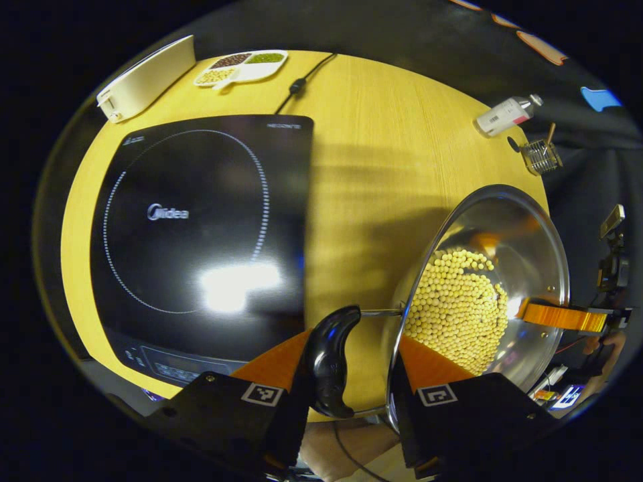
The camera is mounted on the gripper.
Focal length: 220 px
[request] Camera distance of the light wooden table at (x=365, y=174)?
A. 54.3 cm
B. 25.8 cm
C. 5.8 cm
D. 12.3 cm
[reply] B.
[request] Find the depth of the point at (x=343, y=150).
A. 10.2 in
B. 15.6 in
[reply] A.
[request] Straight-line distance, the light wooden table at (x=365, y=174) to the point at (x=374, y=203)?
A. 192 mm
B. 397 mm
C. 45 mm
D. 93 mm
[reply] C.
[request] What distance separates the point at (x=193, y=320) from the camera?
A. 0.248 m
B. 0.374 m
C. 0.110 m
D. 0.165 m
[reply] D.
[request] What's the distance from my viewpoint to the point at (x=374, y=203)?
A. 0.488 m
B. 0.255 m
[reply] B.
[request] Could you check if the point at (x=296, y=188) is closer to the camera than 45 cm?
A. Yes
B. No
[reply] A.
